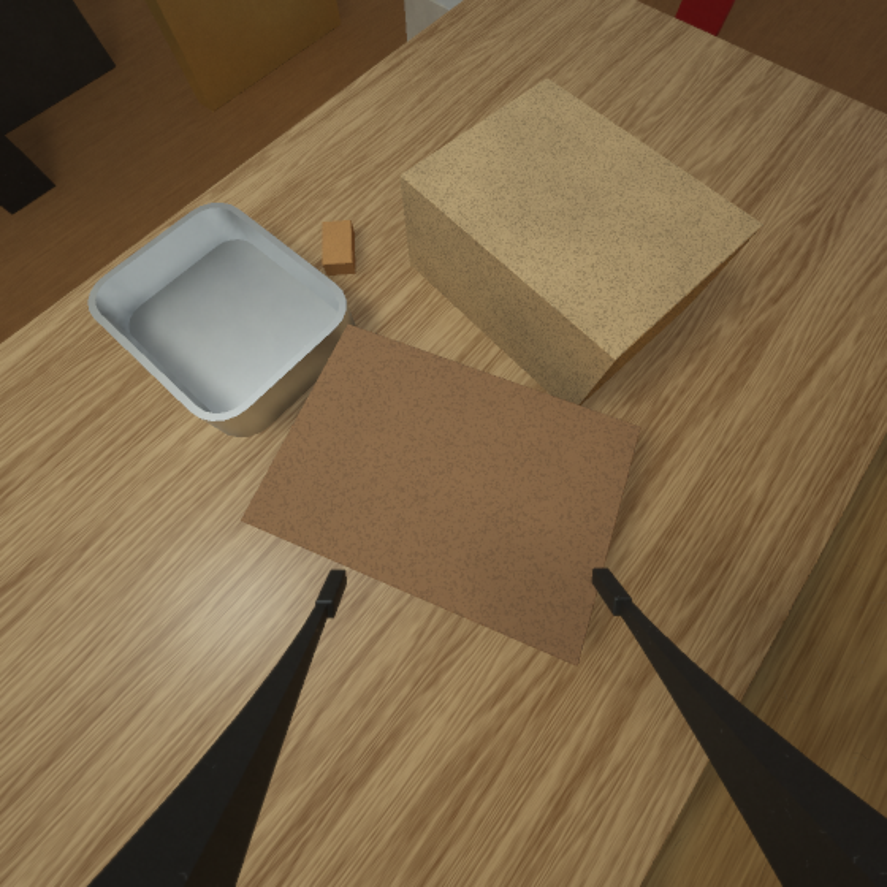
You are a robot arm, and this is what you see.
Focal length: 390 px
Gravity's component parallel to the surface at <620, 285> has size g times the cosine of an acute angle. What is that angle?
90 deg

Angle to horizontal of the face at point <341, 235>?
0 deg

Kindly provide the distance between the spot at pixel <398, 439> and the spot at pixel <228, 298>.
24.0 cm

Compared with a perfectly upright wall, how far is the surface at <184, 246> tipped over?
0 deg

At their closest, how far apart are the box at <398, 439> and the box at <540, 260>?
1.6 cm

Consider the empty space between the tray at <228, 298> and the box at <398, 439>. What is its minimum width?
1.3 cm

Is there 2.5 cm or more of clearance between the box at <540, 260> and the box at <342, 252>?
yes

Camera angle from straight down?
18 deg

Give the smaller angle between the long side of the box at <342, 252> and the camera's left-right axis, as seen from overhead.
85 deg

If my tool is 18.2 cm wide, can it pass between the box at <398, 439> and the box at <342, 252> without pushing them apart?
no

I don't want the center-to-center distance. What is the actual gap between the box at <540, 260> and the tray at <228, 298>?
8.0 cm

